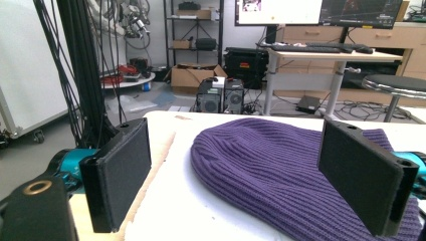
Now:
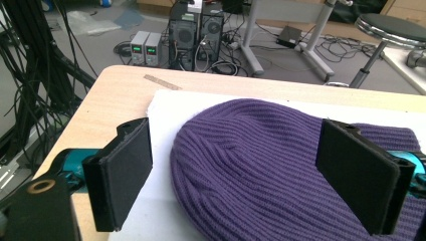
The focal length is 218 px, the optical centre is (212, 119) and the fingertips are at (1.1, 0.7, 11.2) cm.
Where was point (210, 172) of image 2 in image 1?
[217, 152]
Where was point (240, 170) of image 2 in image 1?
[240, 153]
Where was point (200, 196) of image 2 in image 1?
[209, 162]
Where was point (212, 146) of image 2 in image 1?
[220, 139]
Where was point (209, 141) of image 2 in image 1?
[218, 137]
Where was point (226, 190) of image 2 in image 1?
[229, 163]
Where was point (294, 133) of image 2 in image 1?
[286, 136]
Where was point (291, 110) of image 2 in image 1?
[284, 124]
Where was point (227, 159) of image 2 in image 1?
[231, 146]
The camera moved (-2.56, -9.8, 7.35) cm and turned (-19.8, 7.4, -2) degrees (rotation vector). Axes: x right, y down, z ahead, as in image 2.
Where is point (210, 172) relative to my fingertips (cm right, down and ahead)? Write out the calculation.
In image 1: (217, 152)
Lens distortion: small
Corrected for the turn = (217, 152) rotated by (19.8, -7.4, 2) degrees = (189, 75)
Parallax in y = 75 − 172 = -97 px
Pixels from centre = 75 − 119 = -44 px
Depth = (focal length × move down − pixels from centre × move ahead) ÷ parallax = (218 × (-9.8) − (-44) × 7.35) ÷ (-97) = (-2136.4 − (-323.4)) ÷ (-97) = -1813 ÷ (-97) = 18.7 cm
Right of the camera = (x − centre x) × depth ÷ focal length = (210 − 212) × 18.7 ÷ 218 = -0.2 cm
Down from the camera = (y − centre y) × depth ÷ focal length = (172 − 119) × 18.7 ÷ 218 = 4.5 cm
Offset = (right, down, depth) − fingertips = (-0.2, 4.5, 18.7) − (1.1, 0.7, 11.2) = (-1.3, 3.8, 7.5) cm
Would closing now pinch that exact spot? no
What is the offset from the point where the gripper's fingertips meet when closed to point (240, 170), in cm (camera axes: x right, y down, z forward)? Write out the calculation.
In image 1: (240, 153)
Lens distortion: small
Corrected for the turn = (240, 153) rotated by (19.8, -7.4, 2) degrees = (212, 77)
Parallax in y = 77 − 170 = -93 px
Pixels from centre = 77 − 119 = -42 px
Depth = (focal length × move down − pixels from centre × move ahead) ÷ parallax = (218 × (-9.8) − (-42) × 7.35) ÷ (-93) = (-2136.4 − (-308.7)) ÷ (-93) = -1827.7 ÷ (-93) = 19.7 cm
Right of the camera = (x − centre x) × depth ÷ focal length = (240 − 212) × 19.7 ÷ 218 = 2.5 cm
Down from the camera = (y − centre y) × depth ÷ focal length = (170 − 119) × 19.7 ÷ 218 = 4.6 cm
Offset = (right, down, depth) − fingertips = (2.5, 4.6, 19.7) − (1.1, 0.7, 11.2) = (1.4, 3.9, 8.5) cm
Would closing now pinch that exact spot? no
